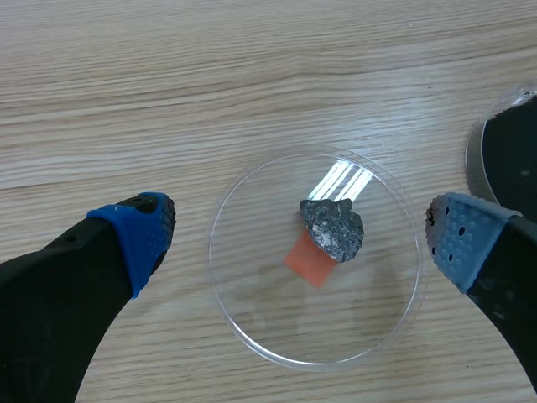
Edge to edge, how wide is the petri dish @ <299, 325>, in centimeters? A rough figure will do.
Approximately 9 cm
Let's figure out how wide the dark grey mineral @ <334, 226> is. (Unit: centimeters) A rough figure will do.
Approximately 2 cm
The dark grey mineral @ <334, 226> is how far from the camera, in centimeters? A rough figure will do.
Approximately 14 cm
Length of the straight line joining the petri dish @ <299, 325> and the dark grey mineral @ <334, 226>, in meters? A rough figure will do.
Approximately 0.04 m
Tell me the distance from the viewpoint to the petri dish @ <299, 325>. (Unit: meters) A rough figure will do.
Approximately 0.14 m
